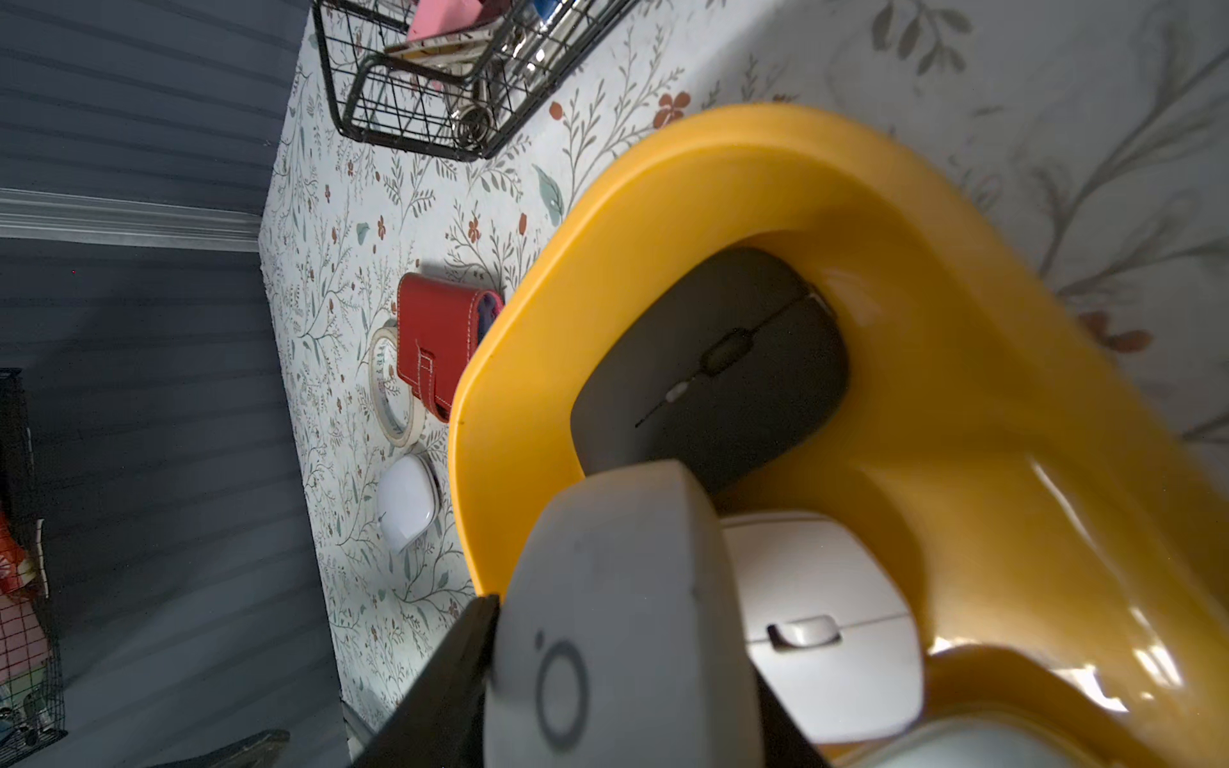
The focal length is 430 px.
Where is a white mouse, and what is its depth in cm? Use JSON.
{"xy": [407, 491], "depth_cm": 32.3}
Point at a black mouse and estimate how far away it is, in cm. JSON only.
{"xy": [723, 377], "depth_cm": 12.1}
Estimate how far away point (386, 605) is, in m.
0.450
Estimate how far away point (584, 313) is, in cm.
13.0
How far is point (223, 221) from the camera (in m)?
0.699
